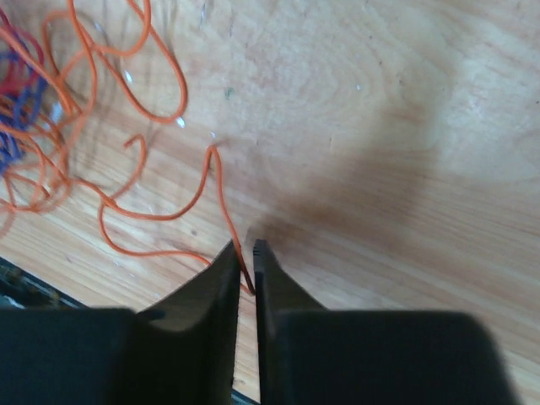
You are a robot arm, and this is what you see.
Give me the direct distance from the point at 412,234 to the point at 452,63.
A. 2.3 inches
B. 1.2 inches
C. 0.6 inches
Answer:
A.
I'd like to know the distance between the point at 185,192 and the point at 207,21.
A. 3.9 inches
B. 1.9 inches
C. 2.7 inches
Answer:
C.
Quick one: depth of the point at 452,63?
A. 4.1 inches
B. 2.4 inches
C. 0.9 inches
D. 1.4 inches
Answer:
A.
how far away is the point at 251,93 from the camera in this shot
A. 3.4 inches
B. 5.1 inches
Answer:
B.
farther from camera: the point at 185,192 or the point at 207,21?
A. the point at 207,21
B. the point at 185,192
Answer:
B.
